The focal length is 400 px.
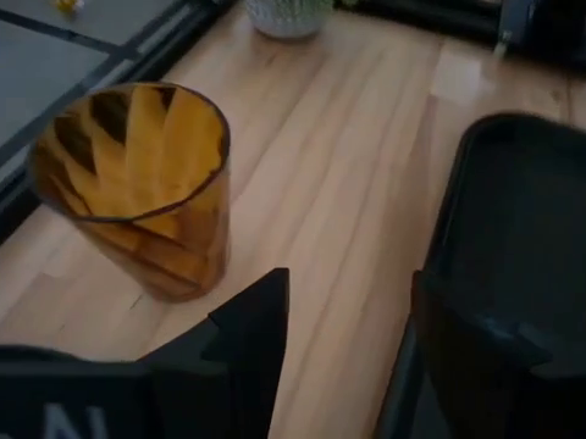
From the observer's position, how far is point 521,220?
11.72 inches

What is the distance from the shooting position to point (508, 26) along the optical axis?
1.371ft

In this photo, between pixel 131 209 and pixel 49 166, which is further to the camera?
pixel 131 209

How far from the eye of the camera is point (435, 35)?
1.459 ft

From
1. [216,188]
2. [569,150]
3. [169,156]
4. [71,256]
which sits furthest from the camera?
[569,150]

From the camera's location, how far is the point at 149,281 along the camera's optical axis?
225 millimetres

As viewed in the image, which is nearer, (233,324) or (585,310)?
(233,324)

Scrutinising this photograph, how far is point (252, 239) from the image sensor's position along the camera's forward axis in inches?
11.29

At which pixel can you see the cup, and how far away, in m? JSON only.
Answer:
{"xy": [137, 183], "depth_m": 0.235}

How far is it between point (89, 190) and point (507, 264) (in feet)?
0.892

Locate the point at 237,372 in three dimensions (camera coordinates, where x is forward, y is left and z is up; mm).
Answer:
(61, 8, -23)

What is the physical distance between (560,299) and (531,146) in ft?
0.480

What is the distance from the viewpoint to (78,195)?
0.658ft

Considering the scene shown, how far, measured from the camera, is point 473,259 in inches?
10.91

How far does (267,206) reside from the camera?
0.303 m

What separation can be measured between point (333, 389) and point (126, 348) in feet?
0.414

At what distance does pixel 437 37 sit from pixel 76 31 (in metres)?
2.043

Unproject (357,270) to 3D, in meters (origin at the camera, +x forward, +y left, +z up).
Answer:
(0.274, -0.045, -0.035)
